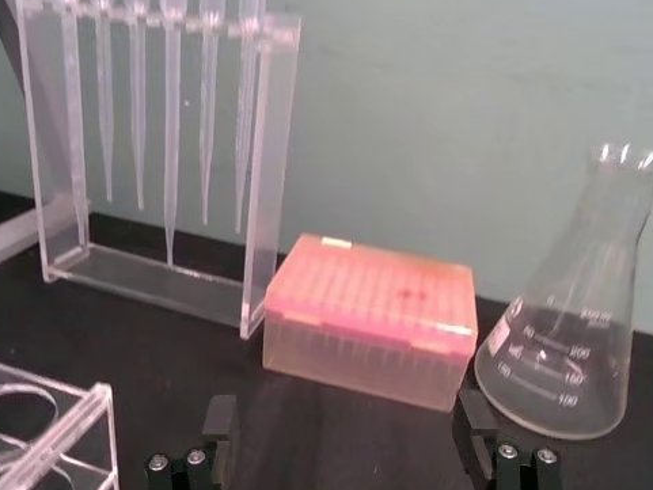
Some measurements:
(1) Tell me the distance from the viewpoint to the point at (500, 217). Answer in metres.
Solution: 0.677 metres
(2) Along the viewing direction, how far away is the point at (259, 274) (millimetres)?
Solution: 341 millimetres
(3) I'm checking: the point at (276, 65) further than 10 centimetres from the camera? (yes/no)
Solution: yes
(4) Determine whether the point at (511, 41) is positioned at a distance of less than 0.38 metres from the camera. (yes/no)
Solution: no
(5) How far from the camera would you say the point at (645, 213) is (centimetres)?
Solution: 26.9 centimetres
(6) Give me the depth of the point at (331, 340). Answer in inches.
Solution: 11.9 inches
